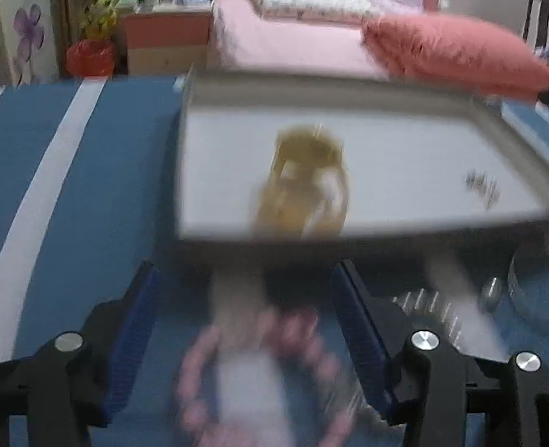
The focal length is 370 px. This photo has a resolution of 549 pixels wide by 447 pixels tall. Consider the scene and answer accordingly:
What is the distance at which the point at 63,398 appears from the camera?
2.26 inches

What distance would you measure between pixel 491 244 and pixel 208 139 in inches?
9.10

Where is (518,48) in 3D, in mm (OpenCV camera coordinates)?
(975, -637, 1100)

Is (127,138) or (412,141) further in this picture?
(412,141)

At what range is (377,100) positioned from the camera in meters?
0.357

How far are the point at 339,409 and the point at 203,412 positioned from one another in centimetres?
5.9

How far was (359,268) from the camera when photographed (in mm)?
214

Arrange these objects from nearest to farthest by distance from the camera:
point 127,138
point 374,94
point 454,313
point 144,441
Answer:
point 144,441 → point 454,313 → point 127,138 → point 374,94

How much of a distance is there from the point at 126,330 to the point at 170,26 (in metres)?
1.899

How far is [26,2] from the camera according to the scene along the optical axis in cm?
116.5

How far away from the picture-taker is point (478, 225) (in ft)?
0.673

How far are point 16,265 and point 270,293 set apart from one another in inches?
5.92

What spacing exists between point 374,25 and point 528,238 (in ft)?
4.653

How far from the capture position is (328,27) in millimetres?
1572

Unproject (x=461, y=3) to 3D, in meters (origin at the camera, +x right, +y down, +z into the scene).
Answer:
(1.397, -1.525, 2.088)

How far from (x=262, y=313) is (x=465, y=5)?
2.868 m

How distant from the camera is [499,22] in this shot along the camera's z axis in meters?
2.224

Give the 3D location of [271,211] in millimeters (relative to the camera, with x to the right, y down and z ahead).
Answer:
(-2, -7, 224)

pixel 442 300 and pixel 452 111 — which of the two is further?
pixel 452 111

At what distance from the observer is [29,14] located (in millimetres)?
1216

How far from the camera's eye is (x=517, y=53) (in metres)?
1.086

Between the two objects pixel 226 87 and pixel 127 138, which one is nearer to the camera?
pixel 127 138

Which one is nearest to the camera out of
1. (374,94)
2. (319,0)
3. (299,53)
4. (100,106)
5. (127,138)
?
(127,138)
